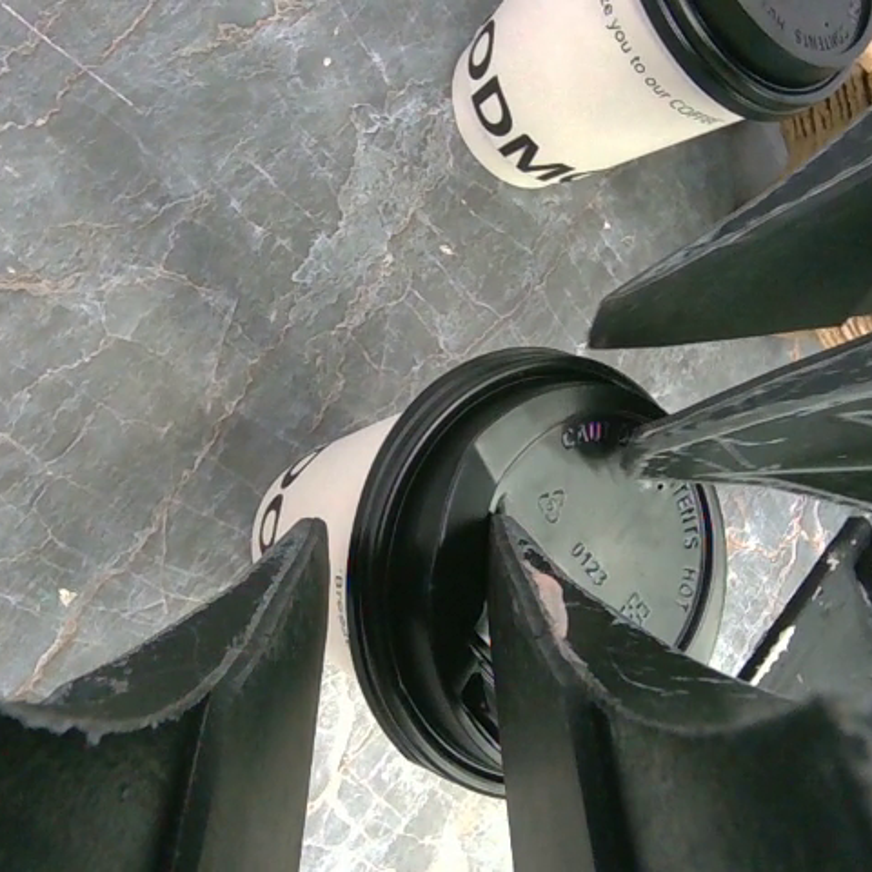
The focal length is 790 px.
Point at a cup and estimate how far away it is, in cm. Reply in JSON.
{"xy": [596, 80], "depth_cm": 22.5}
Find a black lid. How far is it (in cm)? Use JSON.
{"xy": [794, 40], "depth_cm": 19.6}
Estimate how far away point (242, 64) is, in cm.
25.0
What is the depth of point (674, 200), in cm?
34.2
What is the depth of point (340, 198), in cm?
26.4
